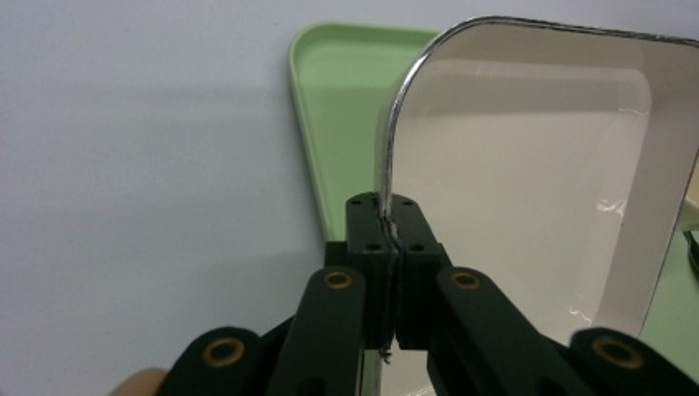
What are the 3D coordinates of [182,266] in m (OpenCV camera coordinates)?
(-0.071, 0.029, 0.152)

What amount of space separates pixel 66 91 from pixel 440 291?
18.8cm

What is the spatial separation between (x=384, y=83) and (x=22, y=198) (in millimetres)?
186

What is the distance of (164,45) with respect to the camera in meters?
0.187

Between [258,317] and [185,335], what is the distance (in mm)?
29

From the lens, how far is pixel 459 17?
0.886 feet

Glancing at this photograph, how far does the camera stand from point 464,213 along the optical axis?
16.2cm

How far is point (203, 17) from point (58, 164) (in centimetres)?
10.9

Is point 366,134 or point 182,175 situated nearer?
point 182,175

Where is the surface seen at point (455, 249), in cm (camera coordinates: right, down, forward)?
(4.8, 2.3, 16.2)

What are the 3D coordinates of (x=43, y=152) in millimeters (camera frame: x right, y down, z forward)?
(-131, -20, 152)

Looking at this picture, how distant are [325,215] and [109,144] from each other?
10.4 centimetres

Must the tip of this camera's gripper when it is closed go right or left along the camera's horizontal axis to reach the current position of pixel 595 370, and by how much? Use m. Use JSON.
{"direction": "right", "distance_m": 0.027}

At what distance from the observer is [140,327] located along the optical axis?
0.458 ft

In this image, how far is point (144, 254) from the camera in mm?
149

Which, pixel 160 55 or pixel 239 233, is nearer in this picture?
pixel 239 233

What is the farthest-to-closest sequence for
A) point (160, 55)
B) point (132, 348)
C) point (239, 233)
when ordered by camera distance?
point (160, 55), point (239, 233), point (132, 348)

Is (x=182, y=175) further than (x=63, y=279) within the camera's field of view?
Yes

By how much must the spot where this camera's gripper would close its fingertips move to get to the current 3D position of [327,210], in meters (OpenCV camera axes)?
(-0.021, -0.002, 0.063)

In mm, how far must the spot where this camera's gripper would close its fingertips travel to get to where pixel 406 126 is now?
46

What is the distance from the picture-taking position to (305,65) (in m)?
0.208

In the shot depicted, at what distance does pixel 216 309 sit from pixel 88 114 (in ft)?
0.352

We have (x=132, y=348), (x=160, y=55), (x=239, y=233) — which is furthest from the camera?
(x=160, y=55)

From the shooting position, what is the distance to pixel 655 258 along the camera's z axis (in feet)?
0.592

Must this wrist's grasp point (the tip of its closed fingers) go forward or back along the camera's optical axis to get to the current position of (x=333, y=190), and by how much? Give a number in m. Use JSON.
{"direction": "forward", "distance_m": 0.070}

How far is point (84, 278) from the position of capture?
0.140 meters

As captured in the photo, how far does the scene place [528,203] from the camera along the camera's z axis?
0.564 feet
